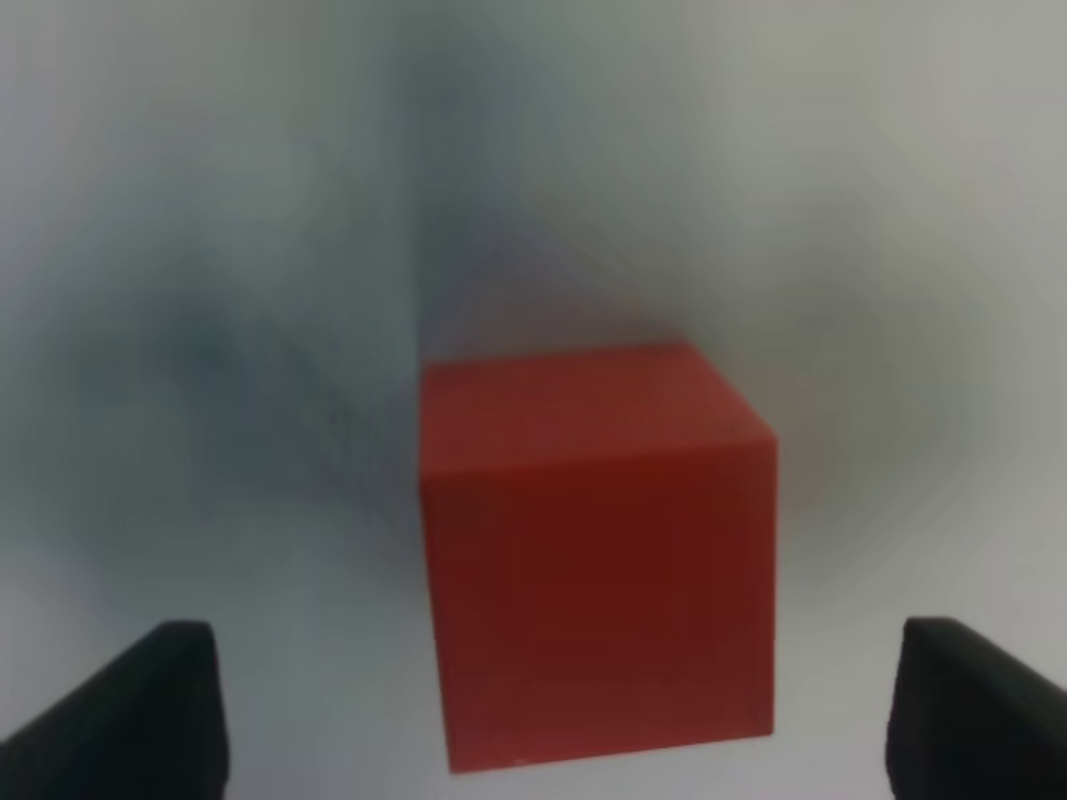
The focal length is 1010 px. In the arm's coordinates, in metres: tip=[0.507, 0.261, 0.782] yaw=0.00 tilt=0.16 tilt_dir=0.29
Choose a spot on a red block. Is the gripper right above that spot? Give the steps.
Red block: at (599, 550)
Where the gripper would land: (570, 652)
Error right in the image ≈ 0.003 m
Error up in the image ≈ 0.016 m
Image right, in the arm's axes = (cos(yaw), sin(yaw)) = (cos(0.00), sin(0.00)) = (1.000, 0.000)
Image up, in the arm's axes = (-sin(yaw), cos(yaw)) = (0.000, 1.000)
Move = error right × image right + error up × image up = 0.003 × (1.000, 0.000) + 0.016 × (0.000, 1.000) = (0.003, 0.016) m
New position = tip + move = (0.507, 0.261) + (0.003, 0.016) = (0.510, 0.277) m
Length of the move = √(0.003² + 0.016²) = 0.016 m
Lined up (within 0.02 m)? 0.016 < 0.02, so yes
